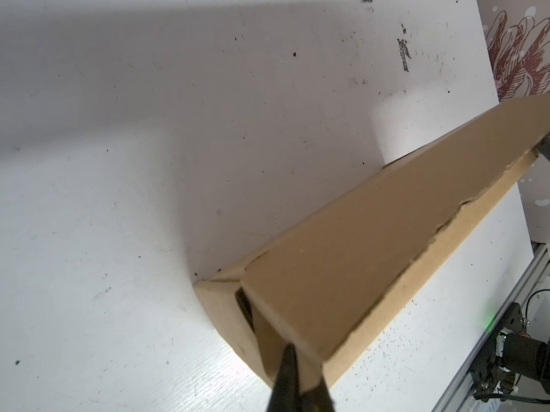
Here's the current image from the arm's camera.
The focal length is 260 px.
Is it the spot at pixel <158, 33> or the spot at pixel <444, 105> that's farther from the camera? spot at pixel <444, 105>
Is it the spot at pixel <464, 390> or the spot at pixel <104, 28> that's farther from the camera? spot at pixel <464, 390>
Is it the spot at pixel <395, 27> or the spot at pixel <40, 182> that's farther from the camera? spot at pixel <395, 27>
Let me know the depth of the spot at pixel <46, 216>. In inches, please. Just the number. 8.0
